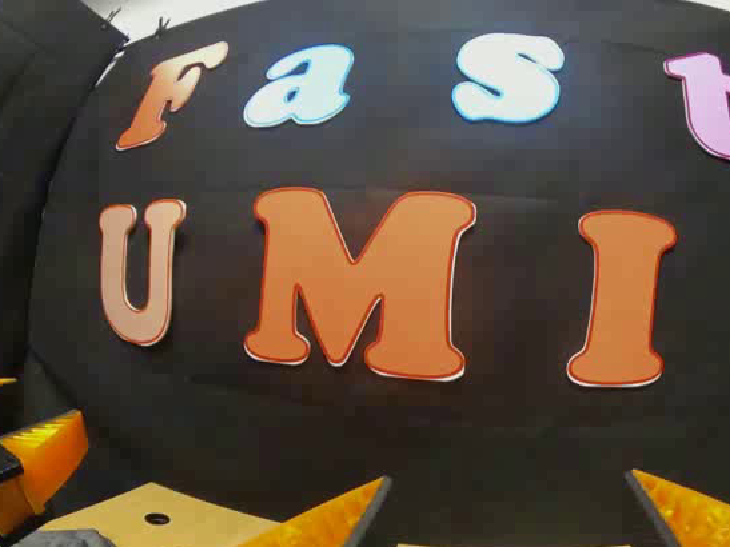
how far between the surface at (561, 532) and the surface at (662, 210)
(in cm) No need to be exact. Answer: 65
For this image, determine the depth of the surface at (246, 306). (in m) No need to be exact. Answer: 0.71
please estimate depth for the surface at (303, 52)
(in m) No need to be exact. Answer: 0.76
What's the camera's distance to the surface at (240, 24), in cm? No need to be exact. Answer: 83
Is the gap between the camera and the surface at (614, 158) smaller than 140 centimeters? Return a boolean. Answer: true
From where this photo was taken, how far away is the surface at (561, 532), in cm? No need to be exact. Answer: 55
